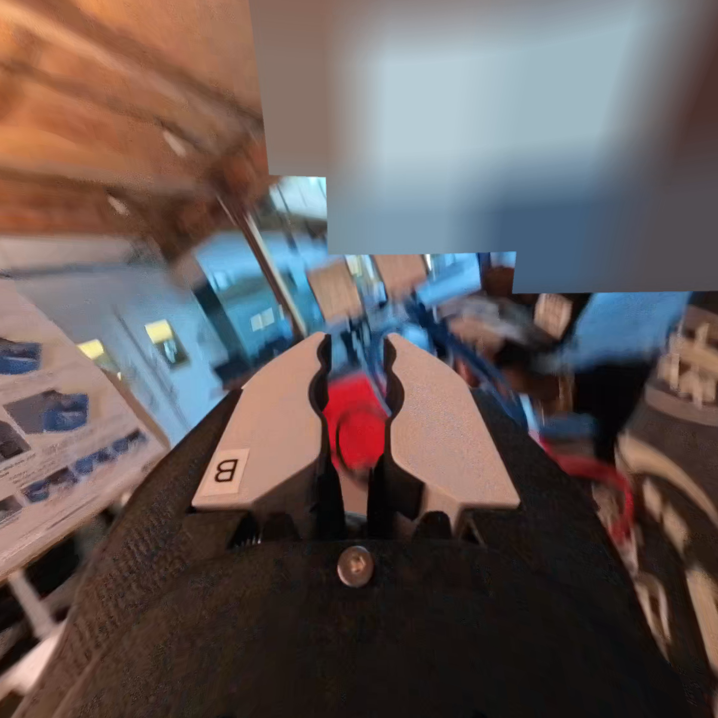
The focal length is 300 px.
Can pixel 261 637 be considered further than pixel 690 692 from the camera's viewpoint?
No

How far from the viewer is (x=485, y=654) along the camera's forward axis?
4.1 centimetres

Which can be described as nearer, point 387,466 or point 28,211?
point 387,466

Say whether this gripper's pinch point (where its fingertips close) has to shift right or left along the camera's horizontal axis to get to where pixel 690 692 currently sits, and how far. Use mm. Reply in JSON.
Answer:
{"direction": "right", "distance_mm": 173}

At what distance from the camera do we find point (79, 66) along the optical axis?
93.24 inches

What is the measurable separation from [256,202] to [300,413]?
5.440m

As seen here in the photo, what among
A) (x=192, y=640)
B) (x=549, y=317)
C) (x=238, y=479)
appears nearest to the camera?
(x=192, y=640)

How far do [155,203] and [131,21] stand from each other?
2686 mm

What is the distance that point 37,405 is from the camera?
1.571 ft

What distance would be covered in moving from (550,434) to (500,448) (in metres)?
0.393

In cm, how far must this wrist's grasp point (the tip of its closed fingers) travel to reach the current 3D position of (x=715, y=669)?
25.3

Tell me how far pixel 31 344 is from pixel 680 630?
0.849 meters

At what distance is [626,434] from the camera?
0.829 ft

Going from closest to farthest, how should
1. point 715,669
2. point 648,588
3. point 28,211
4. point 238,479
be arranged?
point 238,479 → point 715,669 → point 648,588 → point 28,211

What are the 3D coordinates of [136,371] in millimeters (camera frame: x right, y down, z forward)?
(-3371, 190, 4560)

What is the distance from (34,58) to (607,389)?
3905 mm

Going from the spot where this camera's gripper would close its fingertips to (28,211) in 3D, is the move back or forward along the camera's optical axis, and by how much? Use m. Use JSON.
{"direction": "forward", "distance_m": 3.351}

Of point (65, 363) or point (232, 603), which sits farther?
point (65, 363)

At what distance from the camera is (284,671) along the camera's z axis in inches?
1.55

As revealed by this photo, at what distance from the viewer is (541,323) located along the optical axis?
1.133ft

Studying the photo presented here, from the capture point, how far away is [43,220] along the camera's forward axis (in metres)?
3.599

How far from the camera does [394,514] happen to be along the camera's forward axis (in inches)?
12.11

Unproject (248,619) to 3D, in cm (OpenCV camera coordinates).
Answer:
(-1.6, 3.8, 4.4)

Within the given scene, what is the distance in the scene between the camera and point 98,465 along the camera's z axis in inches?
19.43

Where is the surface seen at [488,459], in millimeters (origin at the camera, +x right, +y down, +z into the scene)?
(31, 24, 72)

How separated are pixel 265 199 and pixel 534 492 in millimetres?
5481

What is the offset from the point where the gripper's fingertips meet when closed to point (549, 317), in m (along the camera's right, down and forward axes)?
(0.214, -0.037, 0.194)
